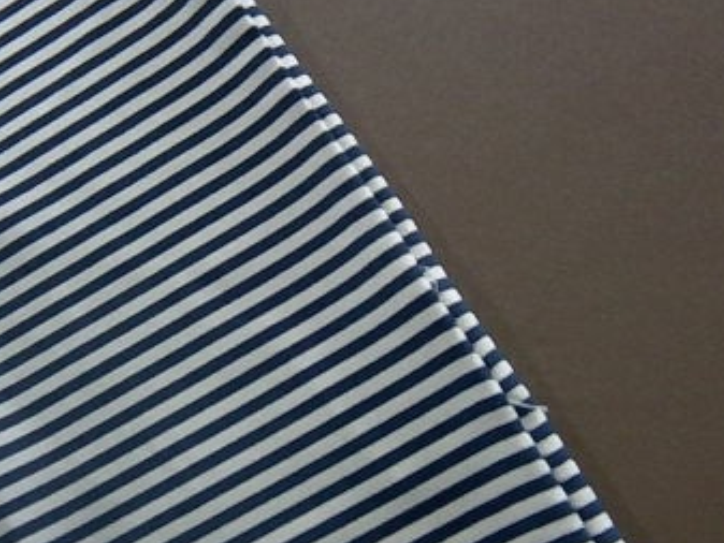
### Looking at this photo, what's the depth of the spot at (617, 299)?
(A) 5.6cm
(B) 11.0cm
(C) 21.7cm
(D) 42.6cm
C

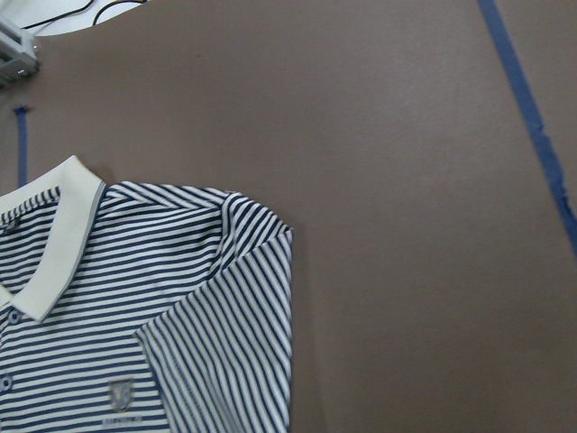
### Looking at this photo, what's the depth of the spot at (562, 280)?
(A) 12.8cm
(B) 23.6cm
B

